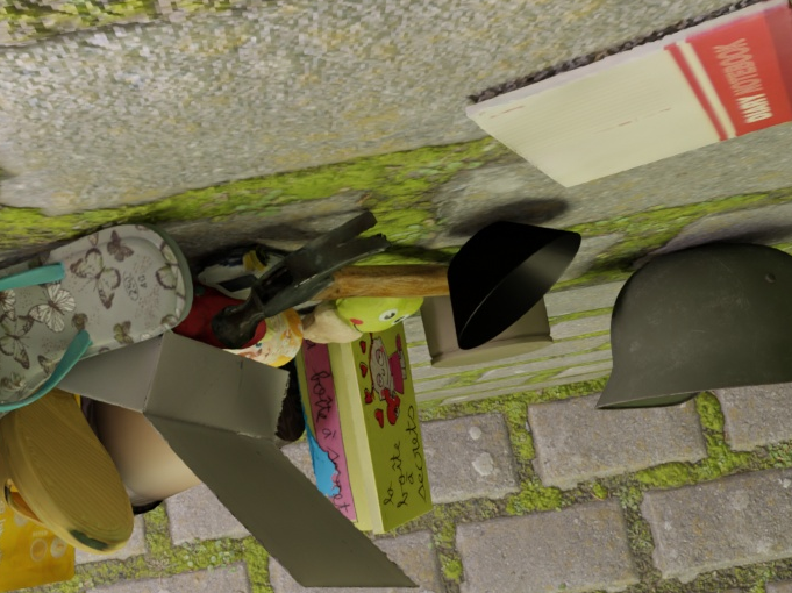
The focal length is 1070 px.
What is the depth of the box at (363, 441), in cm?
108.3
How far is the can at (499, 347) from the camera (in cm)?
108.9
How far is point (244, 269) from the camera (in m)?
0.779
